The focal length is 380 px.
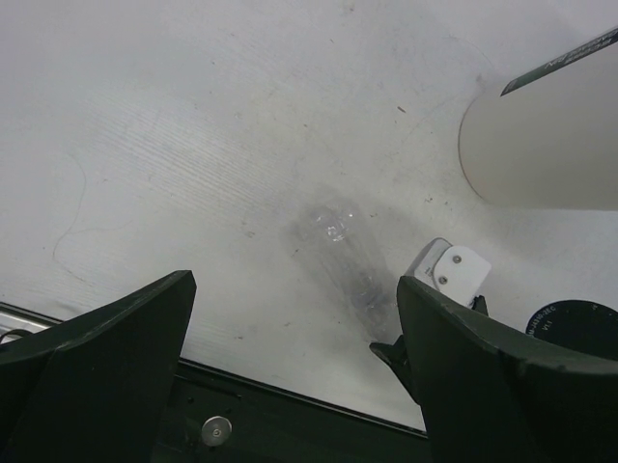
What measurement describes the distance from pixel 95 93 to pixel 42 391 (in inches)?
13.49

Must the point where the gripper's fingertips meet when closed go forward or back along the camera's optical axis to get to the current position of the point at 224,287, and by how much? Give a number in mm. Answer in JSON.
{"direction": "forward", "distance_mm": 231}

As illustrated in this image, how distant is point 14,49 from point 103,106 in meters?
0.077

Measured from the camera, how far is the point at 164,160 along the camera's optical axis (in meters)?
0.357

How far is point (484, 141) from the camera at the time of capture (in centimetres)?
43.4

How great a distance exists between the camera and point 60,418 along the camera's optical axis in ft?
0.226

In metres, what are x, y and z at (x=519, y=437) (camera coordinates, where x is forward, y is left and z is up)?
(0.067, -0.038, -0.036)

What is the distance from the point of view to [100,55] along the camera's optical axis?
0.335 m

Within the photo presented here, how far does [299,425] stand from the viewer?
0.413 m

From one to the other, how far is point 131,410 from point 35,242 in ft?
0.976

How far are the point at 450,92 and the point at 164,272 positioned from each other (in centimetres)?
39.2

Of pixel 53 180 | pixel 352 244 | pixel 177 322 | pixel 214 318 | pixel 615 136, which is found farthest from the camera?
pixel 352 244

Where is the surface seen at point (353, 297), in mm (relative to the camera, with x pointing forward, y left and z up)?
(430, -53, -70)

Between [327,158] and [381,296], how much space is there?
17.0 cm

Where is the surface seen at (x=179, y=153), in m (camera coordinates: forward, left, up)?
(0.361, 0.122, 0.078)

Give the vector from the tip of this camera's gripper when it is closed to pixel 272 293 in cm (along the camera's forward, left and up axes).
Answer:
(24.8, 3.1, -4.3)

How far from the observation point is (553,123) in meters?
0.343

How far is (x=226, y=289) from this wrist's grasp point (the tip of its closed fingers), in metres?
0.247

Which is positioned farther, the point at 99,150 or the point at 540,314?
the point at 99,150

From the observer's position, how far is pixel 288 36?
1.288ft

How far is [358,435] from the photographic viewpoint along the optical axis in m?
0.439

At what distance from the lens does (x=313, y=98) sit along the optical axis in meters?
0.405

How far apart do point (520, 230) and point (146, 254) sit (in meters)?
0.471

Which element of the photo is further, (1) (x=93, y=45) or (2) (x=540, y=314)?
(1) (x=93, y=45)

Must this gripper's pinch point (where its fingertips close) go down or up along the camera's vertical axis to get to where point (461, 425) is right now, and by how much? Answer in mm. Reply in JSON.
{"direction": "down", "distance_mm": 28}

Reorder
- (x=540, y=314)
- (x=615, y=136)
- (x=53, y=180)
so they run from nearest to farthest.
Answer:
(x=540, y=314) → (x=615, y=136) → (x=53, y=180)

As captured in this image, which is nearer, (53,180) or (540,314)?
(540,314)
